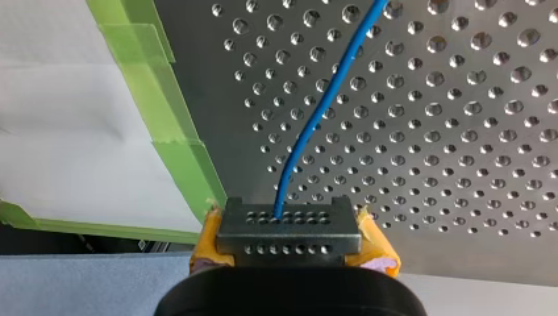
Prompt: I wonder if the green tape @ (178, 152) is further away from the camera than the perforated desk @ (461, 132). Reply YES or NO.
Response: YES

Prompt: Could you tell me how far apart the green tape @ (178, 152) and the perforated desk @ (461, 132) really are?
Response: My estimate is 20.1 cm.

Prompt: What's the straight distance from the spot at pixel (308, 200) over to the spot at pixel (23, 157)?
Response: I'd say 28.2 cm.

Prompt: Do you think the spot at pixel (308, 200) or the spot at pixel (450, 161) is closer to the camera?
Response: Closer: the spot at pixel (450, 161)

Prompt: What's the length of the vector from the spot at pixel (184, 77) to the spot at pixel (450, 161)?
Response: 17.7 cm

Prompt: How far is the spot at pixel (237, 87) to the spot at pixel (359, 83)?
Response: Around 7.6 cm.

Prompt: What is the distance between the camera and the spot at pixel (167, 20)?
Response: Somewhere near 22.7 cm.

